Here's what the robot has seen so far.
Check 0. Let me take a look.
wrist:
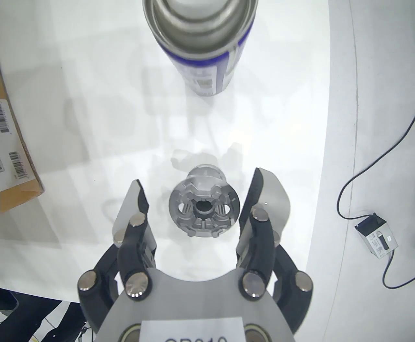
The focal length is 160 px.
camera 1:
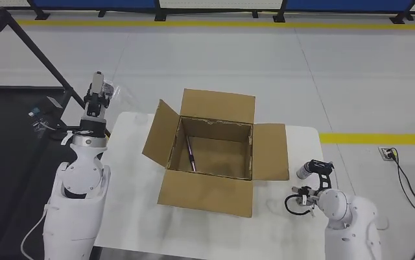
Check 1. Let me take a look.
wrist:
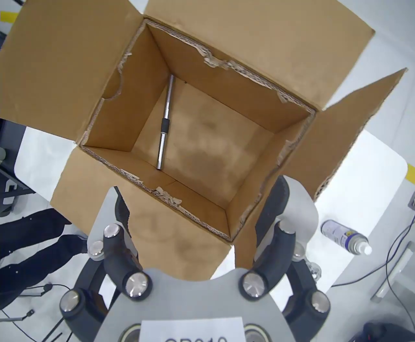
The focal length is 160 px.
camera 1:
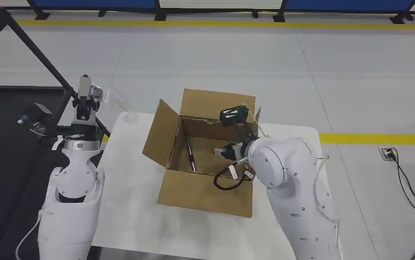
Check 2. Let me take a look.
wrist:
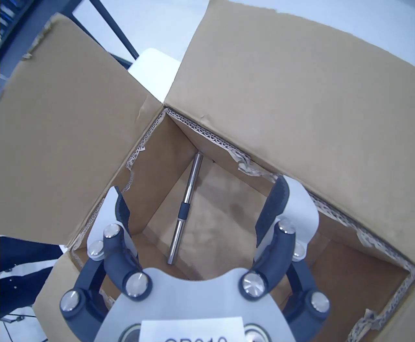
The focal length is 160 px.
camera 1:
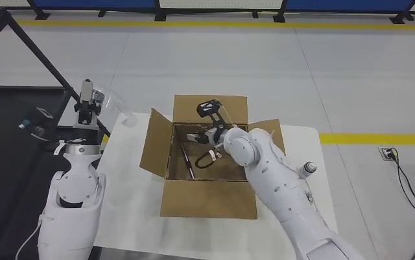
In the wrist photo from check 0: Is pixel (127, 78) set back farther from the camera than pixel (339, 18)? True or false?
False
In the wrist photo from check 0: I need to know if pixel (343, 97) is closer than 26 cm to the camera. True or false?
False
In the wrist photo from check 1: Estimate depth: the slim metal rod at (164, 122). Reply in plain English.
Roughly 38.1 cm from the viewpoint.
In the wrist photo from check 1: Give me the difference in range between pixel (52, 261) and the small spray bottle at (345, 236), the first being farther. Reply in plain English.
Close to 47.9 cm.
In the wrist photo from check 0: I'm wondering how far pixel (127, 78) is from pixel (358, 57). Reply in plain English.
Around 90.9 cm.
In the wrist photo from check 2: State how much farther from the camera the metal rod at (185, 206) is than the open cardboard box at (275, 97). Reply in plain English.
I'd say 16.3 cm.
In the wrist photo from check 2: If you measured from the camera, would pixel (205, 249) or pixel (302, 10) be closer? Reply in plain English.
Pixel (205, 249) is nearer.
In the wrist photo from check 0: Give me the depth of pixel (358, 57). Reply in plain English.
The camera is 55.9 cm from pixel (358, 57).
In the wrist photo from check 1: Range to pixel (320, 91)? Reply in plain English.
The depth is 20.4 cm.
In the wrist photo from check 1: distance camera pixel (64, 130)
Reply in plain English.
Close to 24.3 cm.
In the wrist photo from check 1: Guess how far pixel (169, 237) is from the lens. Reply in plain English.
Close to 25.3 cm.
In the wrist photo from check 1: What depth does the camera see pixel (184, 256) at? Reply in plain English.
Its depth is about 25.3 cm.
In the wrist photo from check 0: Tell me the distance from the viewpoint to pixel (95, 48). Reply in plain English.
14.8 cm.
